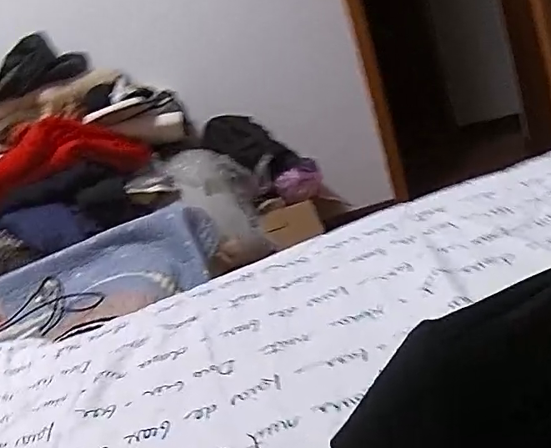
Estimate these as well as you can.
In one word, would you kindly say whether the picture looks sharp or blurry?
Blurry

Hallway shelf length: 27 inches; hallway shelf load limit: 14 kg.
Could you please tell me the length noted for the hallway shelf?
27 inches

How much distance separates the camera from the red garment at pixel (51, 158) in metres? Roughly is fine. Number only.
2.0

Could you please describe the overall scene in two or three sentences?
A white surface covered with fabric printed in cursive-style writing fills the foreground, with a black shape at the lower right. Behind it, a large untidy pile of clothes and other items rests against a pale wall. A brown-framed doorway leads to a darker area at the upper right.

From the camera, how far is point (492, 264) in metres? Roughly is fine. Number only.
0.5

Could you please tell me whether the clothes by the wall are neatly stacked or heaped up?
Heaped up untidily

